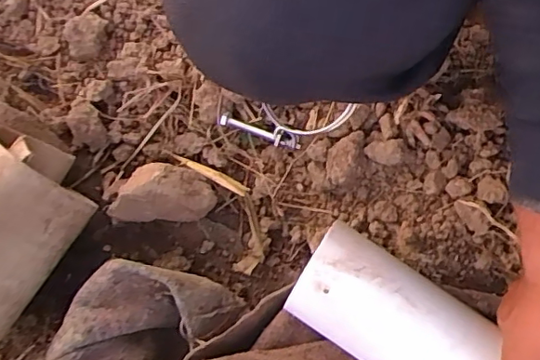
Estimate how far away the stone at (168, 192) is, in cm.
47.6
